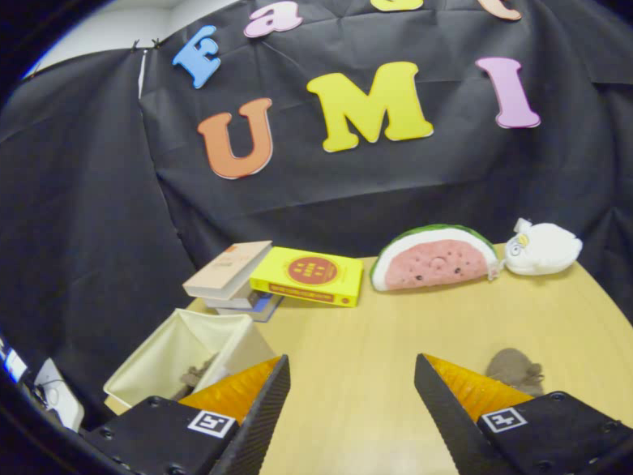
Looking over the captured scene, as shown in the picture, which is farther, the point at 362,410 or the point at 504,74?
the point at 504,74

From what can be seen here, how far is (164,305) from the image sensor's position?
988 millimetres

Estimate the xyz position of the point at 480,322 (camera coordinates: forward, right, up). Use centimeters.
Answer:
(40.2, 30.7, -18.8)

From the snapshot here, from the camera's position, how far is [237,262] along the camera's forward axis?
705 mm

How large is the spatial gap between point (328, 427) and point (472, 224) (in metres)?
0.800

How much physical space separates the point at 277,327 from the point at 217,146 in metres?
0.795

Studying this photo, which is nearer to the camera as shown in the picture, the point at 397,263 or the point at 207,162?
the point at 397,263

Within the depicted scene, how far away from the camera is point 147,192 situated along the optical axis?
3.150 ft

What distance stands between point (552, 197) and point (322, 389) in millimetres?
971

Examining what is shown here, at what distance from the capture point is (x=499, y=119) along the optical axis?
0.585m

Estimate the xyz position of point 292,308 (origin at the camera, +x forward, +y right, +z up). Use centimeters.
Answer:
(63.1, -6.5, -20.2)

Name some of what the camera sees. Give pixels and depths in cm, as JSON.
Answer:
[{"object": "yellow book", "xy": [310, 275], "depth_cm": 61.5}, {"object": "white plush toy", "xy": [541, 248], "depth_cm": 41.6}, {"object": "watermelon cushion", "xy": [437, 259], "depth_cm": 52.2}]

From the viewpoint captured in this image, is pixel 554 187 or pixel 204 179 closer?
pixel 554 187

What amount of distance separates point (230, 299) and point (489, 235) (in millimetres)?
842

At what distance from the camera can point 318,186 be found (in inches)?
34.11

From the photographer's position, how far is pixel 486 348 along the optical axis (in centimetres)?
33.2

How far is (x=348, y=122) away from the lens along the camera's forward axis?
29.85 inches

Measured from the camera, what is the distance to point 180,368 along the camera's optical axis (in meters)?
0.394
